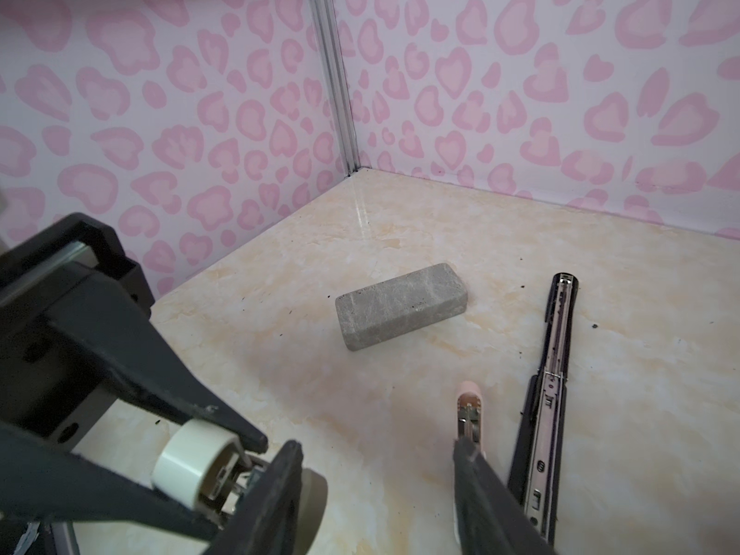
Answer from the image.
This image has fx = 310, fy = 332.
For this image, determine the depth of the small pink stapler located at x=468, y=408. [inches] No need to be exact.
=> 10 in.
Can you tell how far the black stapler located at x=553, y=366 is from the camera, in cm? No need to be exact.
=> 30 cm.
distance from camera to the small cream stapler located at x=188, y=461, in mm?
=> 95 mm.
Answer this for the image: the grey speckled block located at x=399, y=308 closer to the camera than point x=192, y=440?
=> No.
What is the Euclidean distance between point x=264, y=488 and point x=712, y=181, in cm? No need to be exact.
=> 63 cm.
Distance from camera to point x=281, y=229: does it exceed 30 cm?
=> Yes.
